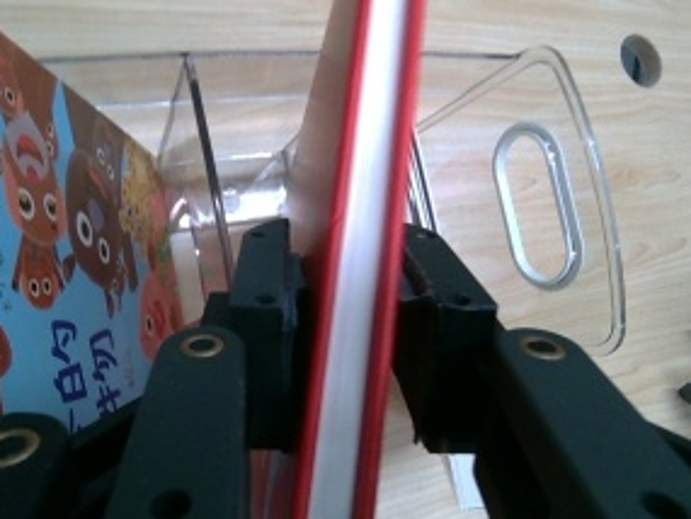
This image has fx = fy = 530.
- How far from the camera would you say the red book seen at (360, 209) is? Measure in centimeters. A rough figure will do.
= 8
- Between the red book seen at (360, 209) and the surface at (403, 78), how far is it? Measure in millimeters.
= 24
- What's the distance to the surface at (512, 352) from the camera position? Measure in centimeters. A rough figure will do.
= 8
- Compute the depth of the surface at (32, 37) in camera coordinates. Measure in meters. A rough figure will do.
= 0.28
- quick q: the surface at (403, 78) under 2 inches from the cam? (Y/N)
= N
